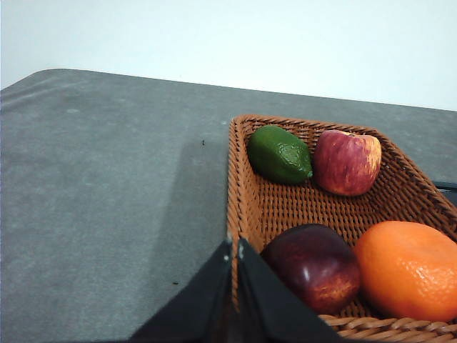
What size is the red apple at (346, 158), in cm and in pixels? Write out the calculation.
True size ~ 6.5 cm
Endpoints: (341, 195), (351, 134)
Apparent size = sqrt((351 - 341)**2 + (195 - 134)**2) = 62 px
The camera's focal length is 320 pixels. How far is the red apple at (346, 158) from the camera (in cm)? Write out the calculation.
Distance = focal length * true size / apparent size = 320 * 6.5 / 62 = 33.5 cm
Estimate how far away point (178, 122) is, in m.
0.526
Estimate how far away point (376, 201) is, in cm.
35.9
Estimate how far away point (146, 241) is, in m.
0.293
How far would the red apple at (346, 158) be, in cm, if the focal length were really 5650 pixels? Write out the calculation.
Distance = focal length * true size / apparent size = 5650 * 6.5 / 62 = 592.3 cm
